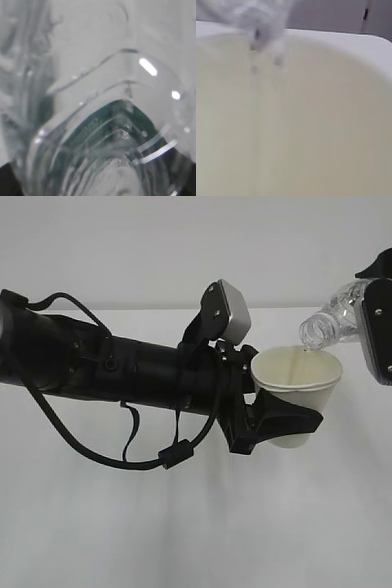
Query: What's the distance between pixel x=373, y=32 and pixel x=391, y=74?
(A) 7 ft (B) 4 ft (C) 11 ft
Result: B
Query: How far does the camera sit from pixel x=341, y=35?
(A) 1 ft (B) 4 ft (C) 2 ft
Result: C
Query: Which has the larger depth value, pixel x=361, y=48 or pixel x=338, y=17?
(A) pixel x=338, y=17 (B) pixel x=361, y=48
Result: A
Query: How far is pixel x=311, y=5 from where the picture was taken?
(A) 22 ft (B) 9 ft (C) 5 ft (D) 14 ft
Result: C
